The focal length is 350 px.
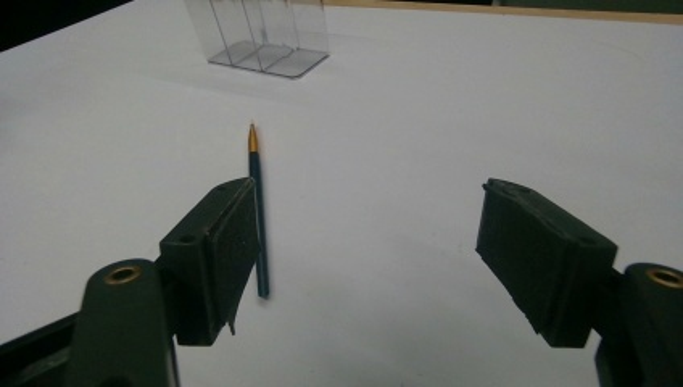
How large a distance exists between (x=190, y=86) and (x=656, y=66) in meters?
0.40

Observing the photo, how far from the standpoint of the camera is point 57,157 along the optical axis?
0.892 ft

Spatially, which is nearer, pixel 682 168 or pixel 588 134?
pixel 682 168

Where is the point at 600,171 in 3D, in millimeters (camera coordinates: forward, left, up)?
(196, -146, 12)

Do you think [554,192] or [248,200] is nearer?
[248,200]

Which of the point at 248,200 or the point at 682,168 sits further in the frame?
the point at 682,168

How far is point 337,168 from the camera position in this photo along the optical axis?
0.736 feet

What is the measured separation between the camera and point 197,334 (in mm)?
73

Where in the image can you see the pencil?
(258, 191)

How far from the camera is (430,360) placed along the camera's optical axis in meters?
0.14

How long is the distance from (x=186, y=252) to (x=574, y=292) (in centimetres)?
7.8

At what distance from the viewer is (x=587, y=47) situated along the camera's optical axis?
0.30m

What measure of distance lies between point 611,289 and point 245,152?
22.2cm

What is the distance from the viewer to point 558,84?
0.27m

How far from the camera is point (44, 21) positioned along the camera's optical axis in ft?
2.14

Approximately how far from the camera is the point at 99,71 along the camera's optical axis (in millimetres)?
391

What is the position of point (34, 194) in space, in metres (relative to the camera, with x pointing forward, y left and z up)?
(0.240, 0.212, -0.001)

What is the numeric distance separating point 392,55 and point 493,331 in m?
0.27
